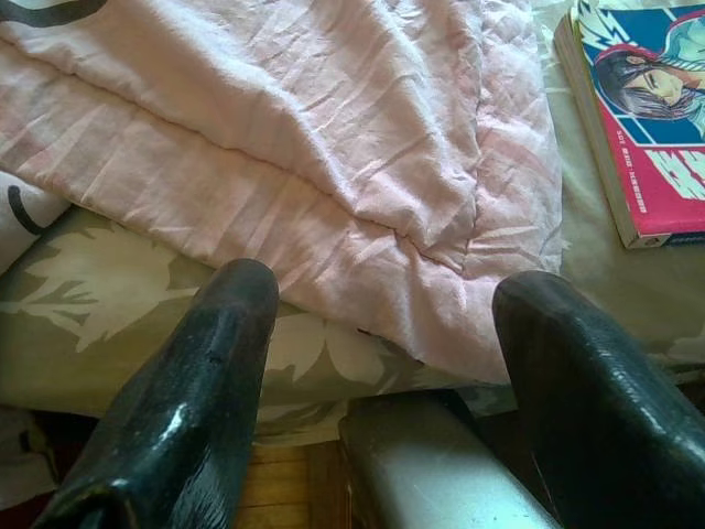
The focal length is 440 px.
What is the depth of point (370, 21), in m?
0.225
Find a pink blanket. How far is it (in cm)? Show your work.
Pixel: (360, 146)
Endpoints: (52, 190), (560, 190)
Span in the image = 560 - 52 = 508 px
Real span: about 23.9 cm
Distance = focal length * real span / span in the image = 440 * 23.9 / 508 = 20.7 cm
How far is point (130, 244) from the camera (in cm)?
21.3
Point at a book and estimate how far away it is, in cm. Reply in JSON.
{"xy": [632, 63], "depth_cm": 25.3}
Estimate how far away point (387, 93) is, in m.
0.218
